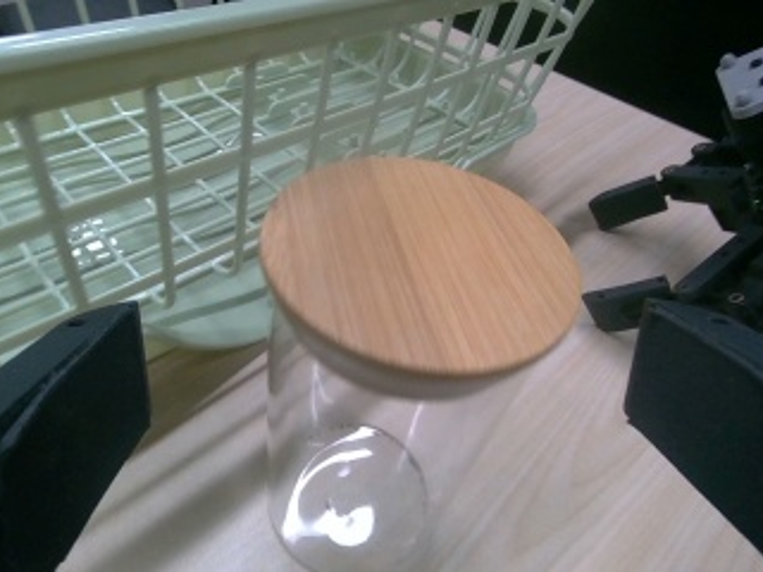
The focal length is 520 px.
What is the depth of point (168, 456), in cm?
20.4
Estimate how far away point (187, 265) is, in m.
0.189
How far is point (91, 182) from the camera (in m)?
0.288
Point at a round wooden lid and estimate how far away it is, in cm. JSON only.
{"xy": [423, 268], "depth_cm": 10.7}
